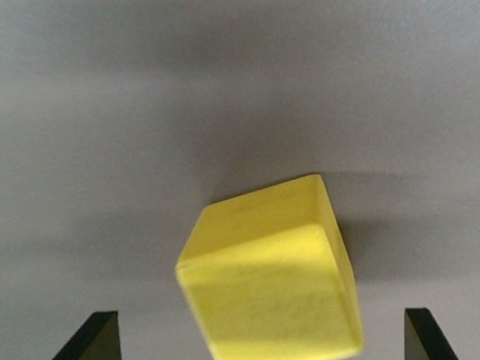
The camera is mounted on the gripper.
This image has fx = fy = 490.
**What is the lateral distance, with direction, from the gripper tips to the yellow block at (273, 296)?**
right by 0.4cm

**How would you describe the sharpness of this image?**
The image is somewhat soft and grainy rather than crisp.

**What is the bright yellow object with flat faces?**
A block

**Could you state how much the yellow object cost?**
The price of the yellow object cannot be determined from this photo.

